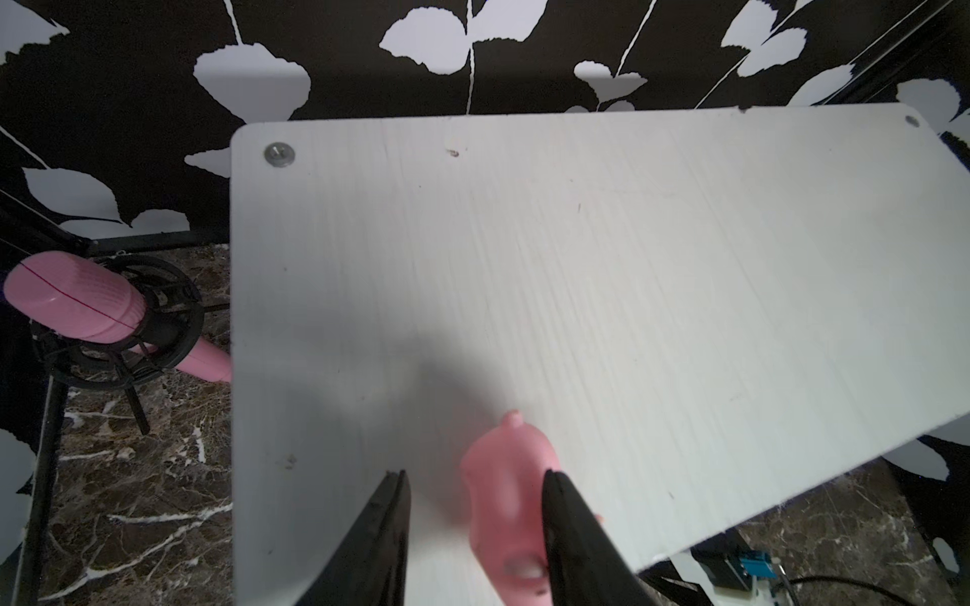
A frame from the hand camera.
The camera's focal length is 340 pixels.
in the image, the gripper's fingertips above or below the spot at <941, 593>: above
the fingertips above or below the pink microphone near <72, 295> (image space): below
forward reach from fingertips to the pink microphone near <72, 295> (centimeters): 12.9
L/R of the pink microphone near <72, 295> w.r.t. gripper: left
